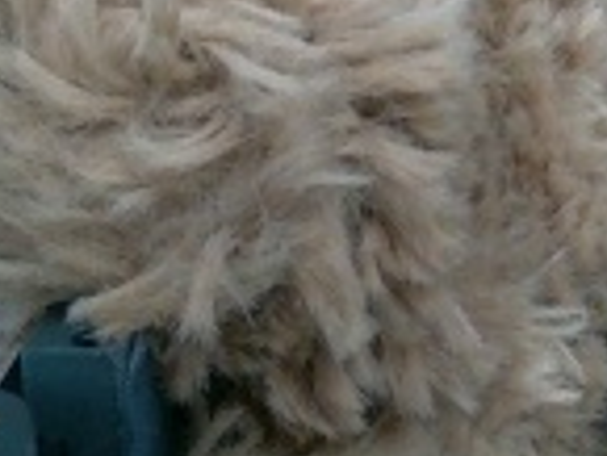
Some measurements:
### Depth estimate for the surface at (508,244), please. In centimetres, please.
roughly 9.1 centimetres

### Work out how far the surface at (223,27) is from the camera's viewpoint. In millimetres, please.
roughly 82 millimetres

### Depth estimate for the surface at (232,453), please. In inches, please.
roughly 3.5 inches

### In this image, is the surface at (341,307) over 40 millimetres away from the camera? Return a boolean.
true

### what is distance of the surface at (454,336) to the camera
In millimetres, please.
roughly 87 millimetres

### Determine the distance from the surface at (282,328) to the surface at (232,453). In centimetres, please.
roughly 1.3 centimetres

